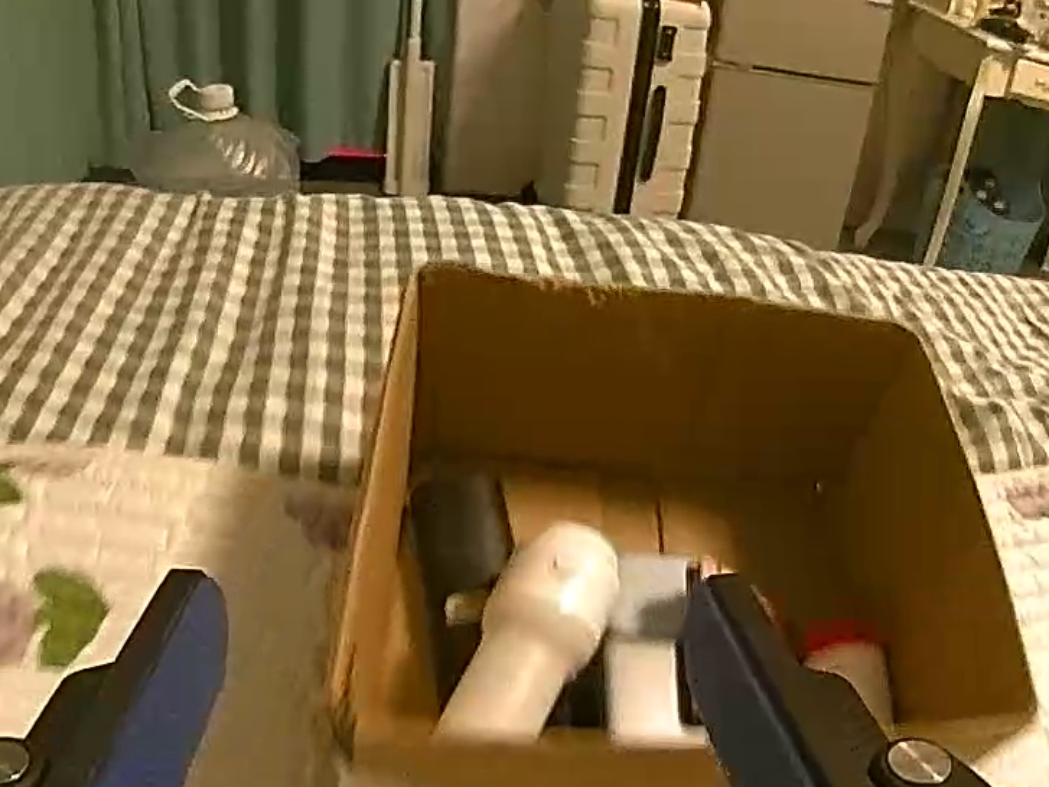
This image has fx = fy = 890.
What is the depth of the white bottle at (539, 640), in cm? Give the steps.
True span ≈ 4.1 cm
Opposite edges: (482, 617), (589, 661)
Apparent span = √((589 − 482)² + (661 − 617)²) = 116 px
Distance = focal length × true span ÷ apparent span = 890 × 4.1 ÷ 116 = 31.5 cm
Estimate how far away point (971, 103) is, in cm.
168.9
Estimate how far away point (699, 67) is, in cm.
173.1
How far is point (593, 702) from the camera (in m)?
0.300
